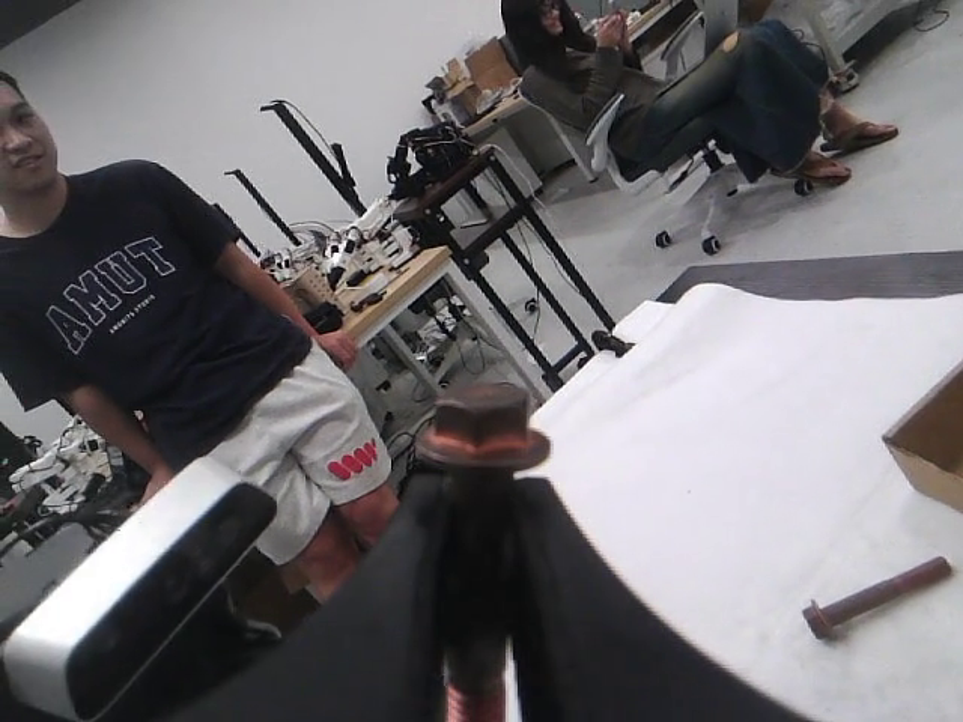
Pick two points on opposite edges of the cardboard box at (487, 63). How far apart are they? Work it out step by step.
Actual size ~ 25.6 cm
Endpoints: (479, 48), (500, 87)
Size in the image = sqrt((500 - 479)**2 + (87 - 48)**2) = 44 px
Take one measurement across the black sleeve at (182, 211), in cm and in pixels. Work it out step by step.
Actual size ~ 7.8 cm
Endpoints: (173, 221), (199, 196)
Size in the image = sqrt((199 - 173)**2 + (221 - 196)**2) = 36 px
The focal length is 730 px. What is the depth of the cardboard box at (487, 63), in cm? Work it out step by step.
Depth = focal length * actual size / size in the image = 730 * 25.6 / 44 = 424.7 cm
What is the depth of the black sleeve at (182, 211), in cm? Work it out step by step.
Depth = focal length * actual size / size in the image = 730 * 7.8 / 36 = 158.2 cm
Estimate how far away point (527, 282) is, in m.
3.448
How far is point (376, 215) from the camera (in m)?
1.992
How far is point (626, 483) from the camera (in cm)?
59.6
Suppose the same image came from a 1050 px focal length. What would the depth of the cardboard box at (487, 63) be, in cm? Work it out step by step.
Depth = focal length * actual size / size in the image = 1050 * 25.6 / 44 = 610.9 cm
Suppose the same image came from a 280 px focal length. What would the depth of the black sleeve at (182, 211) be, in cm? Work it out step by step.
Depth = focal length * actual size / size in the image = 280 * 7.8 / 36 = 60.7 cm
